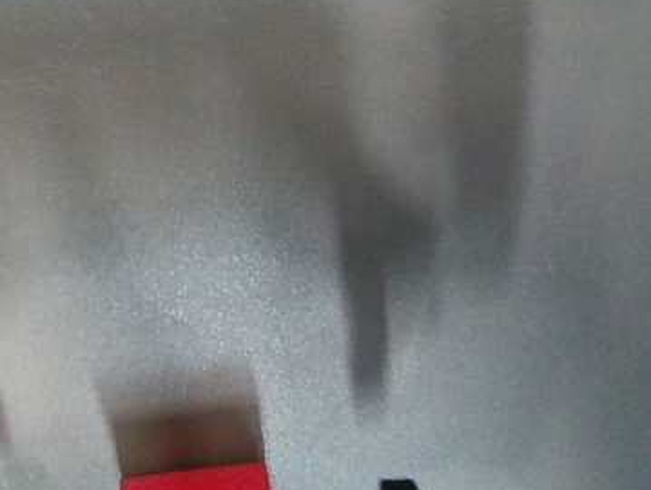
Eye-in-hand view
Which is at less depth: point [546, 200] or point [441, 432]?
=> Point [546, 200]
Point [334, 88] vs point [633, 196]: is the first one nearer the camera? Reply YES or NO.
=> YES
Tell me the distance from the camera to point [214, 115]. In millimetres, please.
=> About 128 mm
How far away from the viewer does point [515, 284] sit, in millimetres?
=> About 158 mm
How far from the camera would you say point [495, 469] is, in millimetres?
=> About 184 mm
